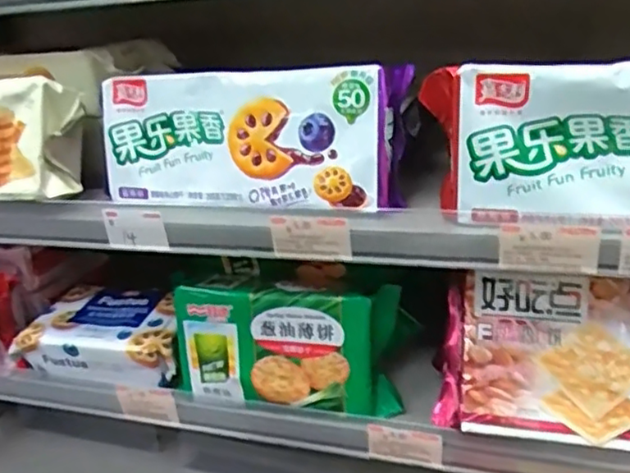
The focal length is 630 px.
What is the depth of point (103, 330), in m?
0.561
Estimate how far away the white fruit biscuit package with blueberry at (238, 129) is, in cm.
44.8
